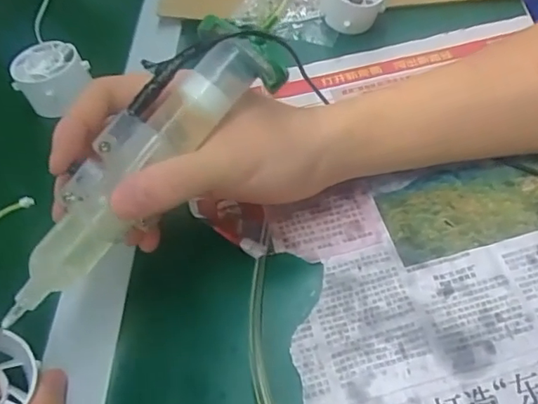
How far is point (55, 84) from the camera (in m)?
0.418
